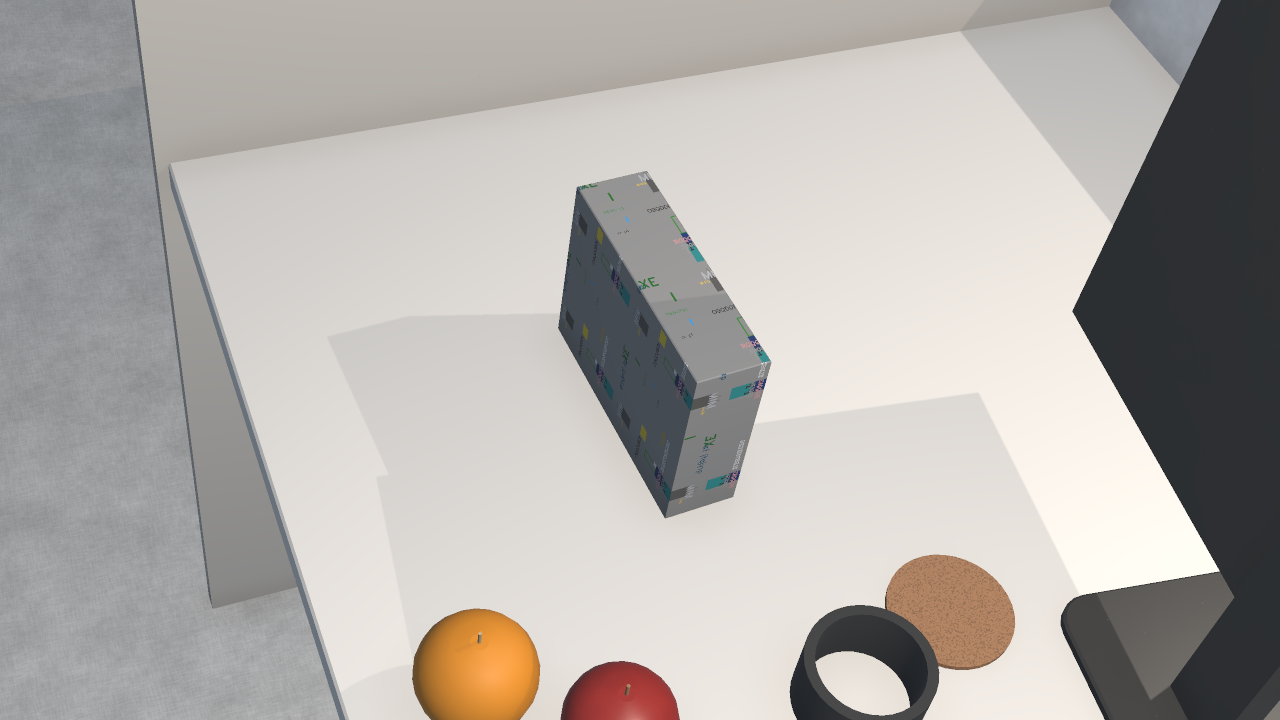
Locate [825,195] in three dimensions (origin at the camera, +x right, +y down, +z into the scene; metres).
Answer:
(0.164, -0.145, 1.457)

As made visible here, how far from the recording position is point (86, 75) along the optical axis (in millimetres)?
2453

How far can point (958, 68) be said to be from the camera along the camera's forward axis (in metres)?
1.601

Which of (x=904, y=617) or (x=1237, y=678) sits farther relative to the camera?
(x=904, y=617)

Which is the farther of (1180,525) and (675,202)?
(675,202)

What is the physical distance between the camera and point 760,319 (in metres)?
1.349

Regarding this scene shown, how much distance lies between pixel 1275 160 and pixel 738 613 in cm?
46.4

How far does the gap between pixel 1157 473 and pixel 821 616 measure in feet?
1.047

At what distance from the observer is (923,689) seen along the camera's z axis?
1.093m

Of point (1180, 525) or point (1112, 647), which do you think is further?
point (1180, 525)

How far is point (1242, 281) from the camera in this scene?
1066mm

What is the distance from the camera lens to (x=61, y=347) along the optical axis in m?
2.113

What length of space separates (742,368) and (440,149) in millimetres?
452

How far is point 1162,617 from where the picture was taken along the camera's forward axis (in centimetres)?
119.2

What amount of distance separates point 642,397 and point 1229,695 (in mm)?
444

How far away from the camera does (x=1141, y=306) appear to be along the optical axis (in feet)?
3.876

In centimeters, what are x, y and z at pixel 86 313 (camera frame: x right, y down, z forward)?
(-72.3, -6.1, 215.5)
